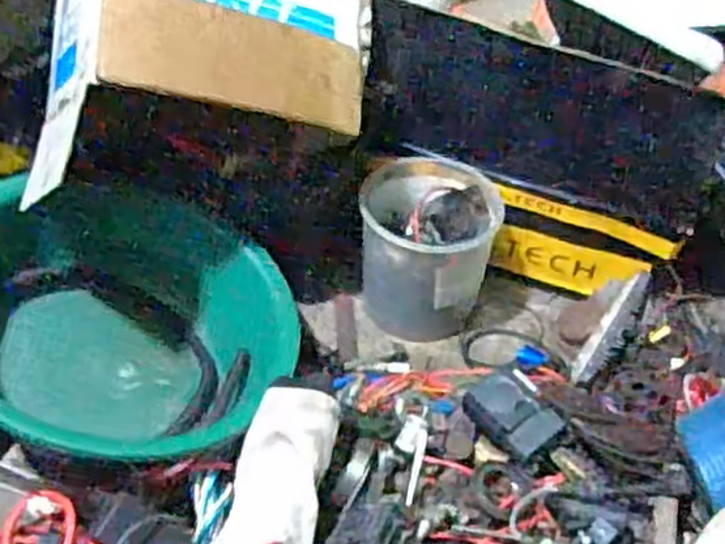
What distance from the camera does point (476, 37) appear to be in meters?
0.990

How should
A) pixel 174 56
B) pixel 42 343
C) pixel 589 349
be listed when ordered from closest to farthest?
pixel 174 56
pixel 42 343
pixel 589 349

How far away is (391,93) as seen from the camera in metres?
1.002

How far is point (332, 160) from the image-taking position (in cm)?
102.2

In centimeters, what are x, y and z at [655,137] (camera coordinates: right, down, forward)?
(35.5, -16.1, 98.7)

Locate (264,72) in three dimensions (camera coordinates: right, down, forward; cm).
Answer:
(-9.3, -19.2, 81.6)

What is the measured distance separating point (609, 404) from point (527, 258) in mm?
231

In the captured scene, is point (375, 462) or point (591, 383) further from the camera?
point (591, 383)

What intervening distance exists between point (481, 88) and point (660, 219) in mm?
274

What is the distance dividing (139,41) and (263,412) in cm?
35.4

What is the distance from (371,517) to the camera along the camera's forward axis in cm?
74.2

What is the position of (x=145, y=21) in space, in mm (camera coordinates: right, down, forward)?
(-189, -219, 753)

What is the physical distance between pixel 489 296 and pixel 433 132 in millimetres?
232

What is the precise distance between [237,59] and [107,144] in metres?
0.211

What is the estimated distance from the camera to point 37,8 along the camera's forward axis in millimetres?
964

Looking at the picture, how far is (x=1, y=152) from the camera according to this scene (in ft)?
3.207

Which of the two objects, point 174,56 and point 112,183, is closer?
point 174,56

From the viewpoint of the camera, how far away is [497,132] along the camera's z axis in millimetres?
1023

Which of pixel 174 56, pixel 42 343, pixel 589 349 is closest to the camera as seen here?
pixel 174 56

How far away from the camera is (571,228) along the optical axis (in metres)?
1.046

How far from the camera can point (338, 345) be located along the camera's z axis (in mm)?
1005

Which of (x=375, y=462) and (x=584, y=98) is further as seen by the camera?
(x=584, y=98)

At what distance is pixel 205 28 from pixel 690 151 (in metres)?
0.579
